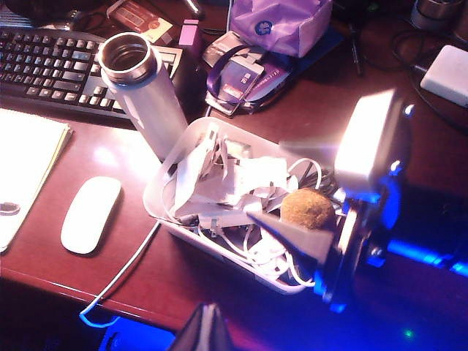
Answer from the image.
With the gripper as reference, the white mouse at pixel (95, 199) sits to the left.
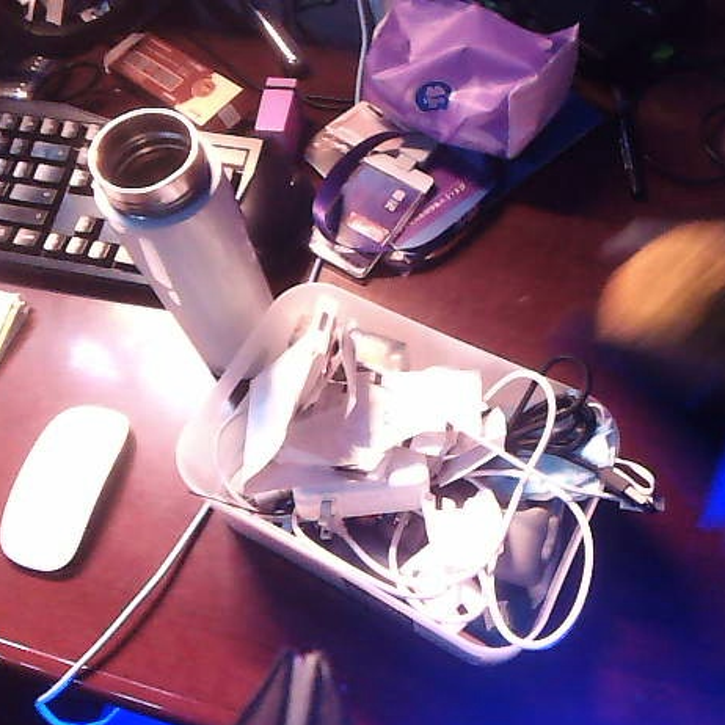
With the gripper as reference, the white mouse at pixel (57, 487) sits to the left.
